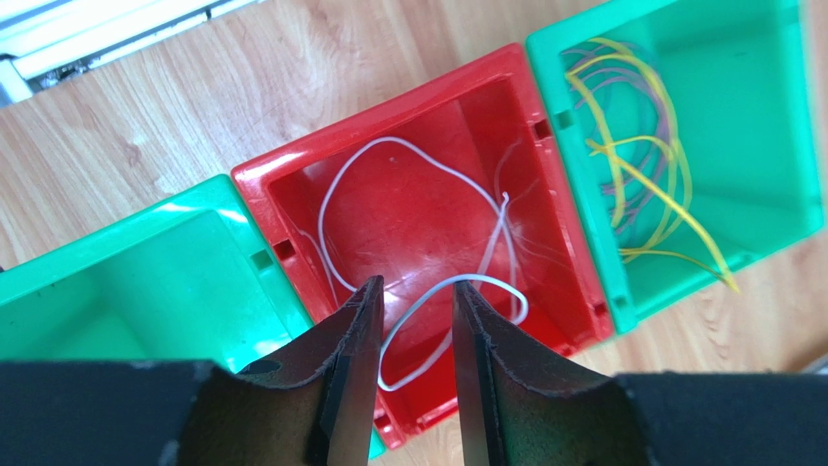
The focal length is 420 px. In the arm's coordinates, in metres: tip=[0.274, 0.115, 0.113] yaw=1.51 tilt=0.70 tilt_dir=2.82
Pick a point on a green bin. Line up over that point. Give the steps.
Green bin: pixel (777, 145)
Where the gripper would land: (383, 235)
Gap right in the image ≈ 0.185 m
Gap up in the image ≈ 0.052 m
Image right, in the arm's axes = (cos(yaw), sin(yaw)) = (cos(1.51), sin(1.51)) = (0.061, 0.998)
Image up, in the arm's axes = (-sin(yaw), cos(yaw)) = (-0.998, 0.061)
Move = gap right × image right + gap up × image up = 0.185 × (0.061, 0.998) + 0.052 × (-0.998, 0.061) = (-0.041, 0.188) m
New position = tip + move = (0.274, 0.115) + (-0.041, 0.188) = (0.233, 0.303) m
Distance to move = √((-0.041)² + 0.188²) = 0.192 m
Already lined up (within 0.02 m)? 0.192 ≥ 0.02, so no
